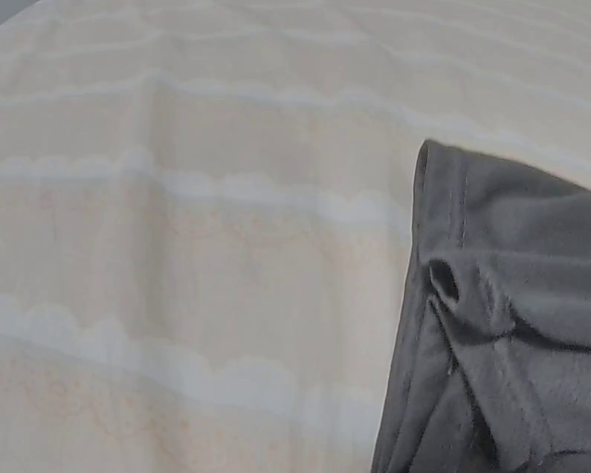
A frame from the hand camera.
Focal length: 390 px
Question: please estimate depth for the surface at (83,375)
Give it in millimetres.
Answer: Looks like 110 mm.

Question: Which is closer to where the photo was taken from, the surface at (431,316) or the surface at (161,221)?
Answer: That's the surface at (431,316).

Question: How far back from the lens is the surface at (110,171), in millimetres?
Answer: I'd say 172 mm.

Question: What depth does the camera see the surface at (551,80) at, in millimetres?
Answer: Looks like 229 mm.

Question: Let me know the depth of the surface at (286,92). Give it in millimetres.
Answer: Roughly 207 mm from the viewpoint.

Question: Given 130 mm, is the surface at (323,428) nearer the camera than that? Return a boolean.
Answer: True

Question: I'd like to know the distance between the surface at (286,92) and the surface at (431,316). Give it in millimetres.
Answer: Estimated: 144 mm.

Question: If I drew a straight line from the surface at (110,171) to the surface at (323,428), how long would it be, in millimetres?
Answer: They're about 143 mm apart.

